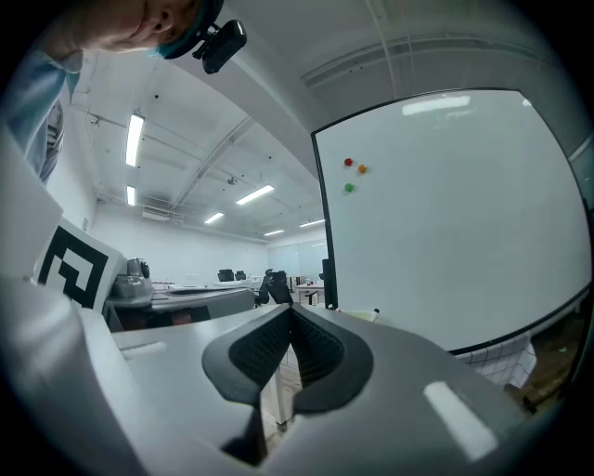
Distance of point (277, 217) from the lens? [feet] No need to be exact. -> Roughly 19 ft
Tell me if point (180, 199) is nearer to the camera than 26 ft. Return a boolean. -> True
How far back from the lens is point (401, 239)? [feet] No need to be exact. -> Roughly 1 ft
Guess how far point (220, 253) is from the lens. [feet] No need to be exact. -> Roughly 16 ft
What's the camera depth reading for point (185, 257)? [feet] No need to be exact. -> Roughly 13 ft
